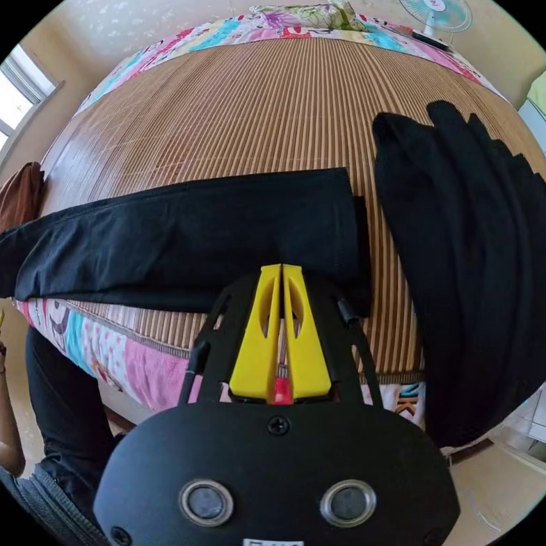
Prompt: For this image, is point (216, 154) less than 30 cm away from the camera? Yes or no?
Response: Yes

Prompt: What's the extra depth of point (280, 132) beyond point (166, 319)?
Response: 3.4 cm

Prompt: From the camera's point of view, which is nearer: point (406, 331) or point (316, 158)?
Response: Point (406, 331)

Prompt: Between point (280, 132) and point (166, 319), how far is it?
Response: 25.0 cm

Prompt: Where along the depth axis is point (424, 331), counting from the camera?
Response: 13.6 cm

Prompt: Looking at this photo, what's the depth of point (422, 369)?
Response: 13.4 cm

